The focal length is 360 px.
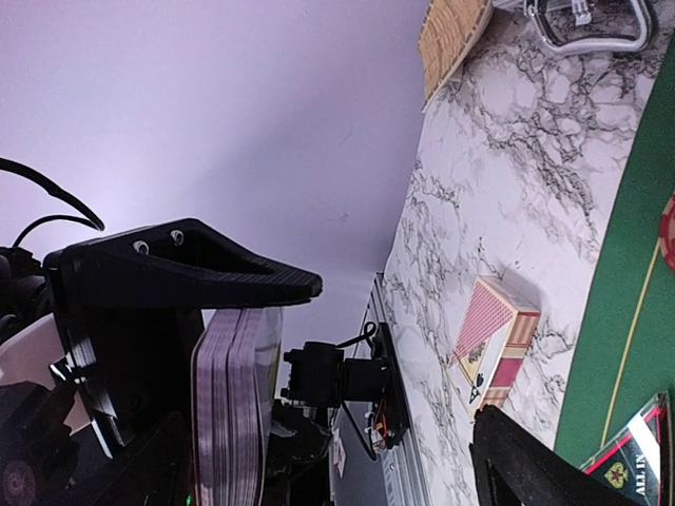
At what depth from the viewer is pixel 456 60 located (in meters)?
0.301

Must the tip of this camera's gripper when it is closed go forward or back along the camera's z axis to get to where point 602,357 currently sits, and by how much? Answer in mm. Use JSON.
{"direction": "forward", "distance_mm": 50}

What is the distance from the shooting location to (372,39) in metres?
0.465

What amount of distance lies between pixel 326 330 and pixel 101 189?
0.516 m

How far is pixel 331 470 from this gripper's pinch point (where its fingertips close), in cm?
85.6

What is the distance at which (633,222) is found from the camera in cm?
13.5

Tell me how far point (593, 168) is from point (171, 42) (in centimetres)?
54.8

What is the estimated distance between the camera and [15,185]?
527mm

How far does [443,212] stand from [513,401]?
23.0 centimetres

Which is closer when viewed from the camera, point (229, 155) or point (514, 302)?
point (514, 302)

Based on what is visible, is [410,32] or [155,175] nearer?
[410,32]

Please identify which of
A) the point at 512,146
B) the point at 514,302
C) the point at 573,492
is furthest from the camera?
the point at 512,146

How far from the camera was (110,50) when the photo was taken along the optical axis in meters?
0.439

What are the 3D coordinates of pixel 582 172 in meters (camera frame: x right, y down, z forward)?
(0.152, -0.046, 0.177)

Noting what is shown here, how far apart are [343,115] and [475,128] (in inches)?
9.63

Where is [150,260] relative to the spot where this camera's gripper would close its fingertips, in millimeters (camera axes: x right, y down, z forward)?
(-58, -48, 13)

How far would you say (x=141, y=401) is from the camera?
0.125 metres

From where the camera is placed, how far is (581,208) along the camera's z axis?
6.98 inches

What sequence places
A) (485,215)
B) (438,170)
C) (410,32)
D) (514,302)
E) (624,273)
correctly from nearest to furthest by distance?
1. (624,273)
2. (514,302)
3. (485,215)
4. (438,170)
5. (410,32)

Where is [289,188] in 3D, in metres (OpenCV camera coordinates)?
(-0.063, -0.100, 0.579)

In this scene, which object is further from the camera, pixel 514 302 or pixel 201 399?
pixel 514 302

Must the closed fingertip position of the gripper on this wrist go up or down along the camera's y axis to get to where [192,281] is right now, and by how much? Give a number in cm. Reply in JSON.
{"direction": "up", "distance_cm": 4.2}

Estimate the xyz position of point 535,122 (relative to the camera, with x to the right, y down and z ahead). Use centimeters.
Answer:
(15.3, -9.4, 22.8)

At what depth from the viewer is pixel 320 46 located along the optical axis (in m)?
0.469

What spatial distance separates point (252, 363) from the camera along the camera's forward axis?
0.254 ft

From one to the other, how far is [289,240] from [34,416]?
558mm

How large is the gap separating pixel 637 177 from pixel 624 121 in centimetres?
3.4
